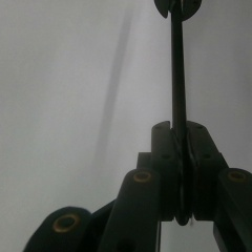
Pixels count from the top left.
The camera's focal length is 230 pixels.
Work out how far the surface at (97,26) is from the camera's viewpoint. I need it in inches.
7.1 inches
Need depth of the surface at (80,105) from the camera. I need it in inches.
6.4 inches
Estimate the distance between the camera and the surface at (207,232). I need it in inches.
5.5 inches
How far does the camera sit from the surface at (140,170) in inches?
3.0 inches
How far is the surface at (6,46) from where the picture was taken in inches?
6.9 inches
Checking: how far is the surface at (50,224) from my camera right now in inches?
2.3 inches
